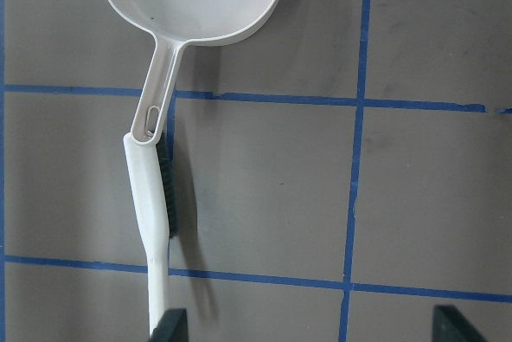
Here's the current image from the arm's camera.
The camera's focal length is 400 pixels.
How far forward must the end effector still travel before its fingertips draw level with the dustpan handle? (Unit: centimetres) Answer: 30.5cm
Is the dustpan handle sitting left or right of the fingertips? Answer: left
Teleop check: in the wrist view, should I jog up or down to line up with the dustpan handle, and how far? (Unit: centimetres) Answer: up 8.8cm
